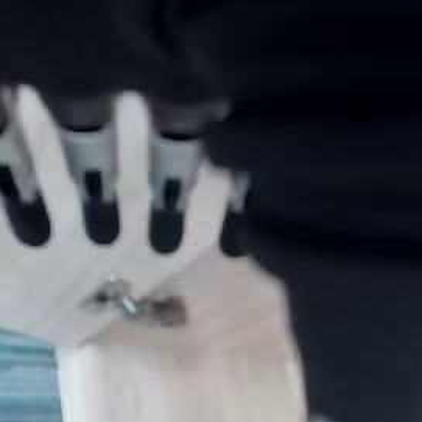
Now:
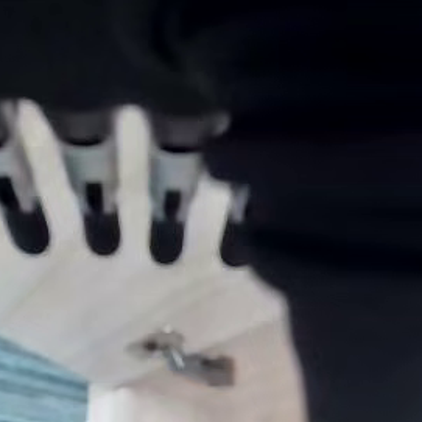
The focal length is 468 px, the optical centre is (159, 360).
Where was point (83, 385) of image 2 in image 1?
[50, 351]
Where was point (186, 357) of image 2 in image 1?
[136, 302]
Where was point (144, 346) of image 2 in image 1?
[95, 299]
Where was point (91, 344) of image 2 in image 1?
[47, 307]
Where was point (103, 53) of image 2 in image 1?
on the gripper
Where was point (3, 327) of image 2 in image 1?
out of view
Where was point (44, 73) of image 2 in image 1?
on the gripper
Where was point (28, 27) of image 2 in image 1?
on the gripper
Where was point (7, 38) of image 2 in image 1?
on the gripper
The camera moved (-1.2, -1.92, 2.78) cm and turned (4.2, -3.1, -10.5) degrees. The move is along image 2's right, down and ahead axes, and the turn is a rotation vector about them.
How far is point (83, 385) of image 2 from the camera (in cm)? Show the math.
In image 1: (50, 351)
Lens distortion: small
With the camera's turn undone = (50, 351) rotated by (-4.2, 3.1, 10.5) degrees = (77, 368)
Shift in y = 368 - 385 = -17 px
Pixels from centre = 368 - 360 = 8 px
Depth = (focal length * move down - pixels from centre * move ahead) / shift = (468 * (-1.92) - 8 * 2.78) / (-17) = (-898.56 - 22.24) / (-17) = -920.8 / (-17) = 54.2 cm
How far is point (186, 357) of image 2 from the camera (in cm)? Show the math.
In image 1: (136, 302)
Lens distortion: small
With the camera's turn undone = (136, 302) rotated by (-4.2, 3.1, 10.5) degrees = (169, 336)
Shift in y = 336 - 357 = -21 px
Pixels from centre = 336 - 360 = -24 px
Depth = (focal length * move down - pixels from centre * move ahead) / shift = (468 * (-1.92) - (-24) * 2.78) / (-21) = (-898.56 - (-66.72)) / (-21) = -831.84 / (-21) = 39.6 cm
